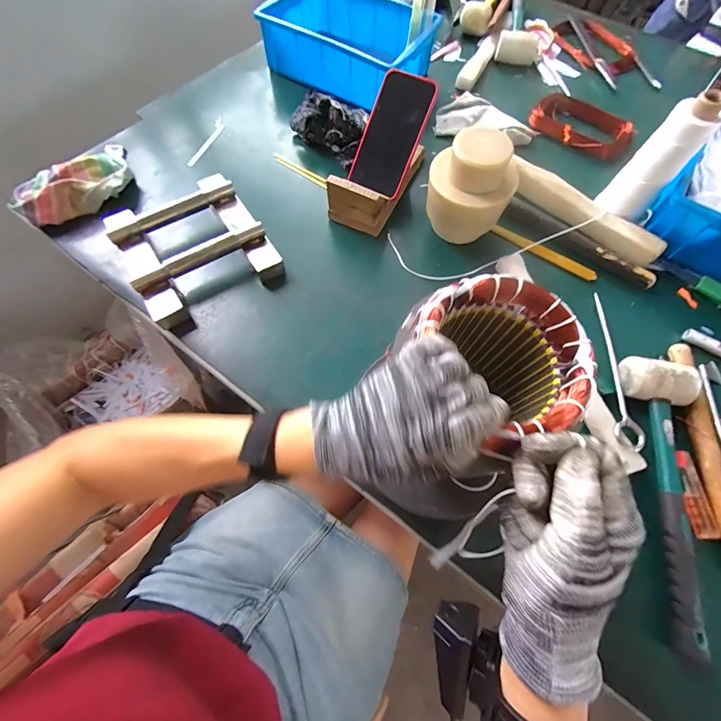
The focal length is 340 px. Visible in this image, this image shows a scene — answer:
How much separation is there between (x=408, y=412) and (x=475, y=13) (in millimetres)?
913

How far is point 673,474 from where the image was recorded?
1.170 feet

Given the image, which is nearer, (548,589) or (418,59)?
(548,589)

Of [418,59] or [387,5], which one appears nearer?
[418,59]

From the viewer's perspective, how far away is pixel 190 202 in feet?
1.53

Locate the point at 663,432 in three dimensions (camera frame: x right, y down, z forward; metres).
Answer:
(0.331, 0.078, 0.369)

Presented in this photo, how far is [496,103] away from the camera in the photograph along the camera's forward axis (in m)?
0.69

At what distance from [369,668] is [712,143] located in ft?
2.74

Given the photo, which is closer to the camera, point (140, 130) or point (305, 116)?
point (305, 116)

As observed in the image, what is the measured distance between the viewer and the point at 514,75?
695 millimetres

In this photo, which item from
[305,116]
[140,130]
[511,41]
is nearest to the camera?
[305,116]

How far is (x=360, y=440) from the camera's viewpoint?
23.2 centimetres

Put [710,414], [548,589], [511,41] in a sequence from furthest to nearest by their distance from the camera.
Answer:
[511,41], [710,414], [548,589]

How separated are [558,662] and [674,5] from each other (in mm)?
1634

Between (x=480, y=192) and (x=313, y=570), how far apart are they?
551mm

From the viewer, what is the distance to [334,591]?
460 millimetres

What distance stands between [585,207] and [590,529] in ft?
1.59

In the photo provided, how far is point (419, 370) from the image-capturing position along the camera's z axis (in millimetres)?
221

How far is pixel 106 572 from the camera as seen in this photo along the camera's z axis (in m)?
0.49

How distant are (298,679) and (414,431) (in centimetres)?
40.3

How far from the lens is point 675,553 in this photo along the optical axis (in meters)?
0.33

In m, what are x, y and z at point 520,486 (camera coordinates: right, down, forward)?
(0.096, 0.076, 0.204)

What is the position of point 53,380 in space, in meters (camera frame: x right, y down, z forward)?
(-0.759, 0.050, 0.835)
